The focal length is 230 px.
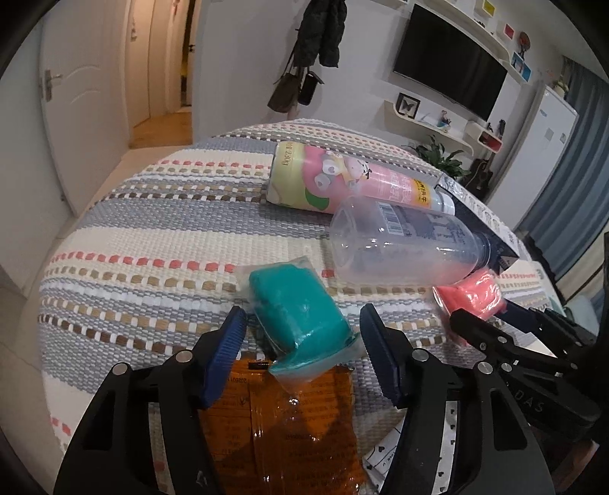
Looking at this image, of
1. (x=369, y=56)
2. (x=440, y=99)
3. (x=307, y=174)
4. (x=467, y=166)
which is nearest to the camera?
(x=307, y=174)

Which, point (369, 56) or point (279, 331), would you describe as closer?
point (279, 331)

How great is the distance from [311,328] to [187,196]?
0.15 m

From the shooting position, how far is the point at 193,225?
0.524 feet

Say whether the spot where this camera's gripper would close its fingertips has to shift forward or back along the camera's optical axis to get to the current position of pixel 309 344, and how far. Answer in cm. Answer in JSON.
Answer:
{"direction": "back", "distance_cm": 3.3}

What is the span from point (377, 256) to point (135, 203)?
0.642 feet

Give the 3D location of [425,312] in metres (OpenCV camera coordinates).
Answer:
(0.090, 0.046, 0.155)

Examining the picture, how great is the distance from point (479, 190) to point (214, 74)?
269.1 cm

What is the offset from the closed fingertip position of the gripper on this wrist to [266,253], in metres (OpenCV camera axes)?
(-0.026, -0.033, 0.028)

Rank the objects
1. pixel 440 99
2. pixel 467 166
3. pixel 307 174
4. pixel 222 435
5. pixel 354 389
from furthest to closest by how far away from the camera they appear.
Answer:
1. pixel 467 166
2. pixel 440 99
3. pixel 307 174
4. pixel 354 389
5. pixel 222 435

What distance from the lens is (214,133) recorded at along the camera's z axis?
1.52m

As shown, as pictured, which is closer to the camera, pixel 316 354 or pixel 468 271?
pixel 316 354

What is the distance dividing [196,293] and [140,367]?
2.28 inches

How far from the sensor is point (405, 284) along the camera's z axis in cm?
15.4

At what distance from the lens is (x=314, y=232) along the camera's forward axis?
0.18 metres

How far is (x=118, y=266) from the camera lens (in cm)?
12.4

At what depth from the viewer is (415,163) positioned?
35.1 cm

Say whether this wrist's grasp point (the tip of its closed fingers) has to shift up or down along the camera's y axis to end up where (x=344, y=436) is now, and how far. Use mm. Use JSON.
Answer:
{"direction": "down", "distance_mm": 58}

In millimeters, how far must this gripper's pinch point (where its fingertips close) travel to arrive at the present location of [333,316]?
28

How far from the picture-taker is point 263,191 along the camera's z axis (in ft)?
0.65

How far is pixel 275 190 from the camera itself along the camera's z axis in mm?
154

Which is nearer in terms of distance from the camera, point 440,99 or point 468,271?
point 468,271

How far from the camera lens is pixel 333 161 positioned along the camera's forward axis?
0.518 ft

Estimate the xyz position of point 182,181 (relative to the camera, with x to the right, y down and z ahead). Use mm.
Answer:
(-113, -65, 188)

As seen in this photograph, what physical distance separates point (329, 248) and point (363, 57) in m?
1.69

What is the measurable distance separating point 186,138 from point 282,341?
7.577 ft

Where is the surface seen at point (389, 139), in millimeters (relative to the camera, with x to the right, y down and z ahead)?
(690, -913, 1669)
